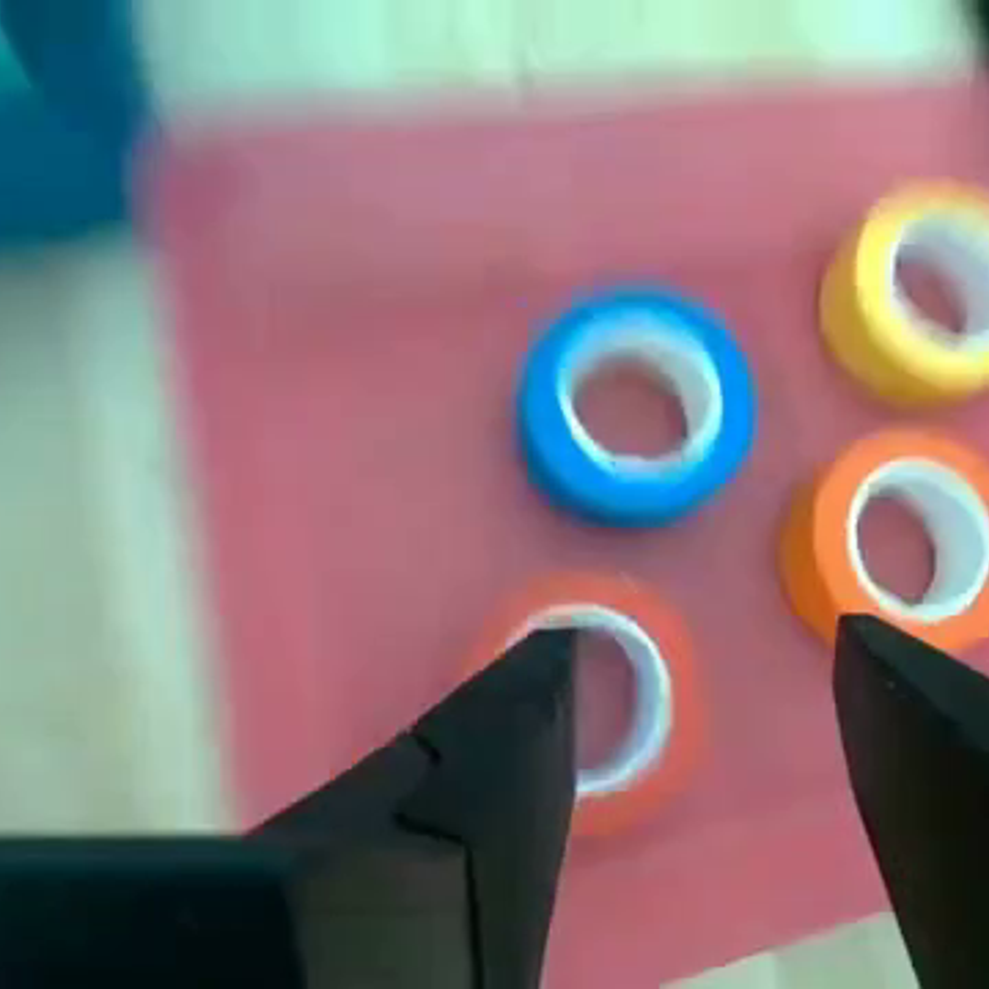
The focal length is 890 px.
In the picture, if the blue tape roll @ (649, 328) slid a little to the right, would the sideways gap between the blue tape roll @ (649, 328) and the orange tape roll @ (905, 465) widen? no
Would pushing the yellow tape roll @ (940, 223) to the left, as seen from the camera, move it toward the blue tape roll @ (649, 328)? yes
